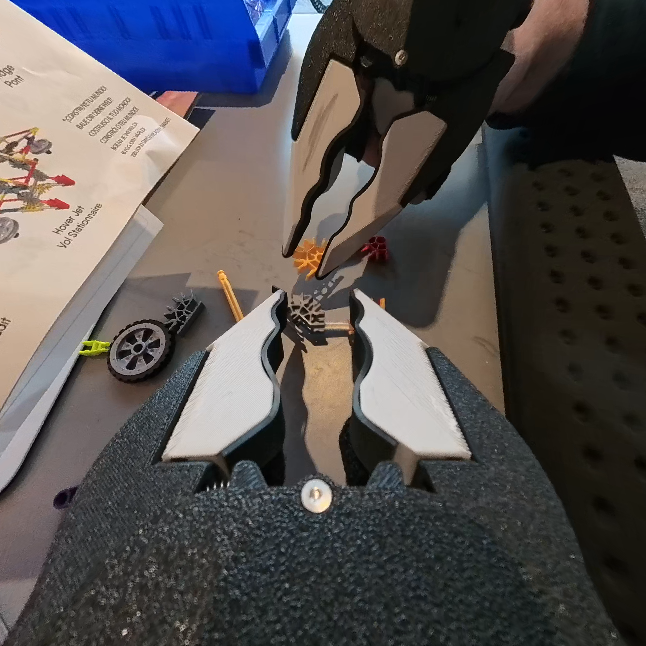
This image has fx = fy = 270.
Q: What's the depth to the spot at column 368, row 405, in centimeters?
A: 7.4 cm
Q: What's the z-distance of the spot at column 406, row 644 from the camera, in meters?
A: 0.036 m
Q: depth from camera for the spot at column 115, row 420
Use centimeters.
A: 17.5 cm
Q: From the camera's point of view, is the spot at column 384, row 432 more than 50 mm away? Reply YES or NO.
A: YES
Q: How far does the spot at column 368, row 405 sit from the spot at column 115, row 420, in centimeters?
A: 18.3 cm
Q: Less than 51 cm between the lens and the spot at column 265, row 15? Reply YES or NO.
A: YES
